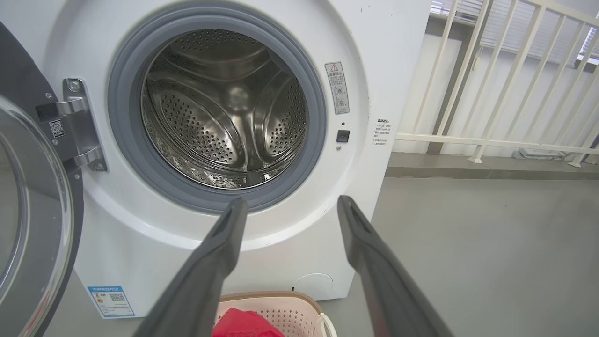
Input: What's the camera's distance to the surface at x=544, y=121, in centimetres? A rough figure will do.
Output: It's roughly 156 cm from the lens.
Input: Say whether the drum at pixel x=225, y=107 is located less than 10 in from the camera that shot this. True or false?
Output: False.
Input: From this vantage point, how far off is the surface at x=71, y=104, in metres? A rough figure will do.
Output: Around 0.29 m.
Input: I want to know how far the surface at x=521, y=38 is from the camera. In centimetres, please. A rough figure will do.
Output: It's 127 cm away.
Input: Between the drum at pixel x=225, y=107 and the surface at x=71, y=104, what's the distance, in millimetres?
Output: I'd say 419 mm.
